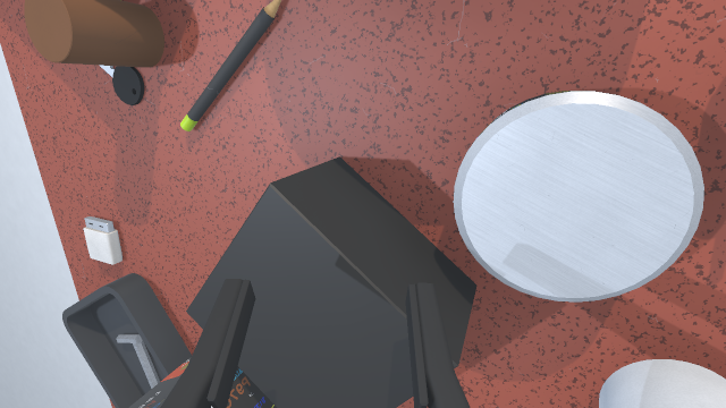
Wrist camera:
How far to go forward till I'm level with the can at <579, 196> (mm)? It's 33 mm.
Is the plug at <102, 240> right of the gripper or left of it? Confirmed: left.
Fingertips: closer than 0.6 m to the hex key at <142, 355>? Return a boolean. true
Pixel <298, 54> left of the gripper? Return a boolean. true
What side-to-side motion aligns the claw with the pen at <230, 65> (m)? Around 0.067 m left.
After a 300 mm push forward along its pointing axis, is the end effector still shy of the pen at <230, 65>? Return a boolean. false
